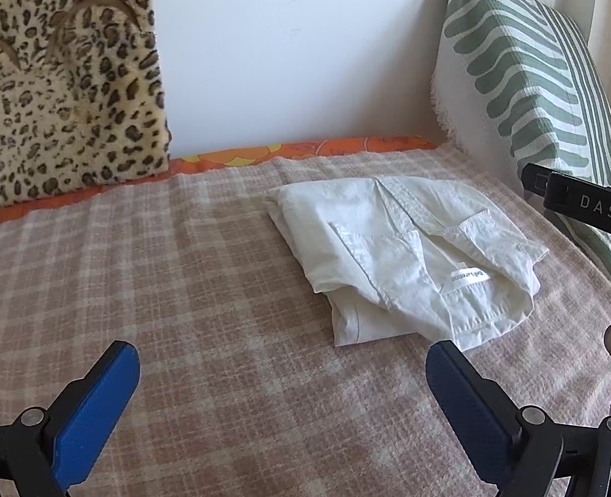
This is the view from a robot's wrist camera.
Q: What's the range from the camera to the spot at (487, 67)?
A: Close to 51.9 centimetres.
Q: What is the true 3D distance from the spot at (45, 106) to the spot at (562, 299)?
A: Estimated: 66.2 centimetres.
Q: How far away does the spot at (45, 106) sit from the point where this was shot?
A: 31.9 centimetres.
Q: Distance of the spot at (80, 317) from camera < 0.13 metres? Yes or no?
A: No.
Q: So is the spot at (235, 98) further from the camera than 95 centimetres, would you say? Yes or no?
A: No.
